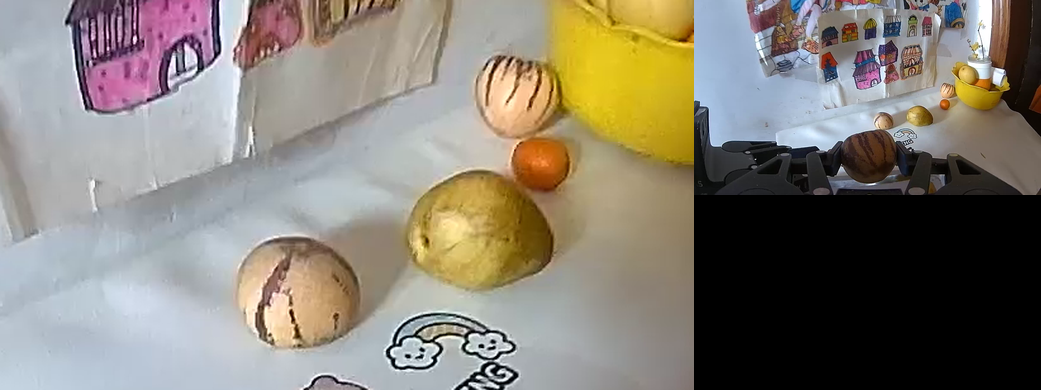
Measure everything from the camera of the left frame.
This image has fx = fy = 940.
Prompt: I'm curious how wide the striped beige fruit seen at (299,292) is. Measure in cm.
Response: 5.2 cm.

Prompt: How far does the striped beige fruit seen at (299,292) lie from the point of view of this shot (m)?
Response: 0.371 m.

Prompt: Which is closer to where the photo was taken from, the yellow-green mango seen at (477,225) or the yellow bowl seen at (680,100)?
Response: The yellow-green mango.

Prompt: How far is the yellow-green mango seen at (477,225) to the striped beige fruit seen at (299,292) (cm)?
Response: 9.0 cm.

